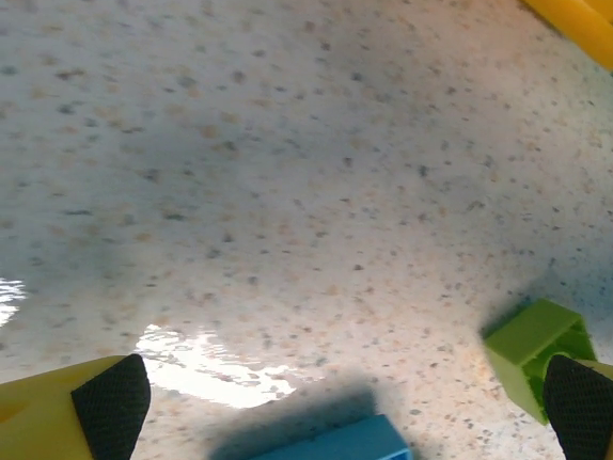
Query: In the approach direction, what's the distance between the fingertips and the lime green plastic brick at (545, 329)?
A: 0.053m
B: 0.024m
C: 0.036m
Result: A: 0.053m
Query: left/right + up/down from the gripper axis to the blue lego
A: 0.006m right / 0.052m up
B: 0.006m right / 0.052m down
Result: B: 0.006m right / 0.052m down
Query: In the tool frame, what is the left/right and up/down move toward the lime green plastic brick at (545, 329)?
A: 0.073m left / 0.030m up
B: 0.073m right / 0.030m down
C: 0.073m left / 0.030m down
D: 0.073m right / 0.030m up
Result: B: 0.073m right / 0.030m down
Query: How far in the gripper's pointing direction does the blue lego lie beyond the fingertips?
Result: 0.018m.
